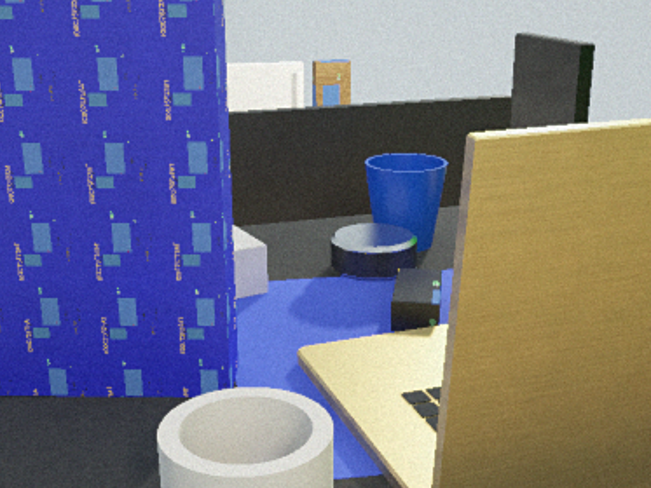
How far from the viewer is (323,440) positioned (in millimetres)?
488

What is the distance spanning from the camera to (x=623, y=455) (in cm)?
50.4

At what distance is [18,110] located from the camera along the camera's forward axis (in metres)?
0.570

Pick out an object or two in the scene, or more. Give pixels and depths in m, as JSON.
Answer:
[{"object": "box", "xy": [416, 298], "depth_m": 0.740}, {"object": "laptop", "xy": [620, 318], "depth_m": 0.461}, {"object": "cup", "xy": [407, 192], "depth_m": 0.909}]

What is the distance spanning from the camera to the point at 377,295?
82.3cm

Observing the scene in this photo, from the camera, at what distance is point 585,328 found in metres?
0.455

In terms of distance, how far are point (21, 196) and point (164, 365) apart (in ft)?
0.499

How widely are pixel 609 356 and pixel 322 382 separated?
0.744 feet

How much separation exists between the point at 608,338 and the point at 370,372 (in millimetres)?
220

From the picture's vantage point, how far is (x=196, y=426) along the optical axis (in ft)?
1.718

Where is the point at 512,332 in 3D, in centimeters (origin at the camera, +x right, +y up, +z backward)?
(9.1, -4.3, -43.9)

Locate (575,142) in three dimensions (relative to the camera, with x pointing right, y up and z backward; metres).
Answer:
(0.113, 0.046, -0.408)

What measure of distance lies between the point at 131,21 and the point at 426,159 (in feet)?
1.570

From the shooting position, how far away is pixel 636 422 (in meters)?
0.497

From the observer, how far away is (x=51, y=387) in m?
0.633
